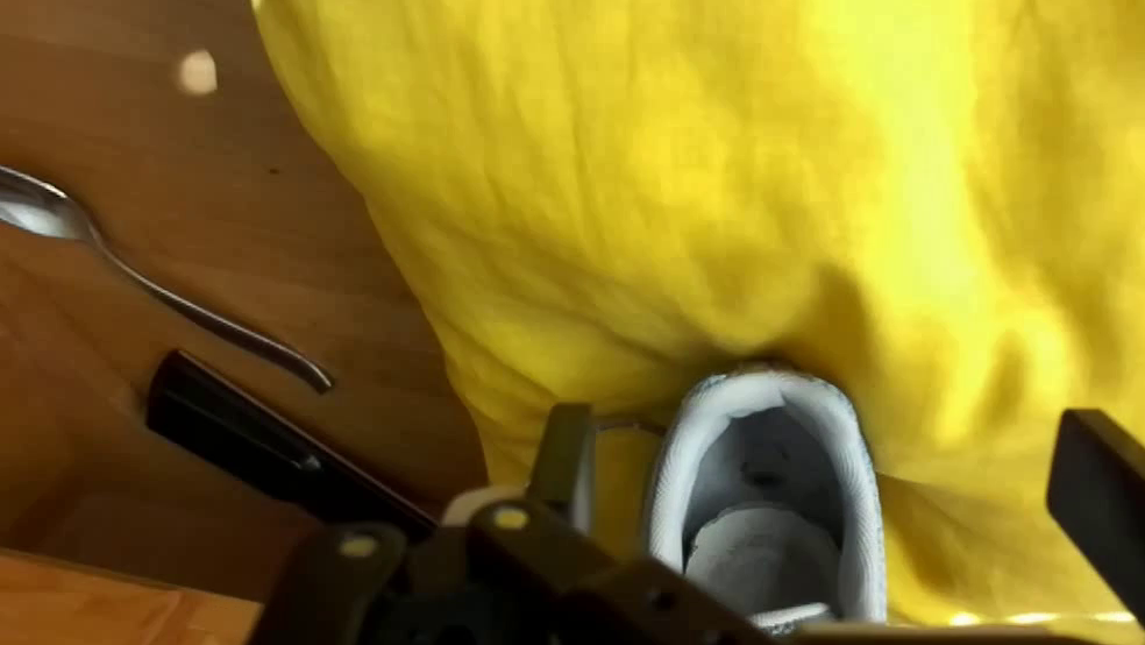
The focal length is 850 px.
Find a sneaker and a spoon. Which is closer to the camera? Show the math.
Sneaker: pixel (762, 496), depth ≈ 28.4 cm
Spoon: pixel (2, 191), depth ≈ 42.6 cm
Compare the depths: 28.4 < 42.6
Answer: sneaker
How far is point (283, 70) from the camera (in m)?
0.248
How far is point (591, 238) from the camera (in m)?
0.247
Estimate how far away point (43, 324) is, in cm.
49.6
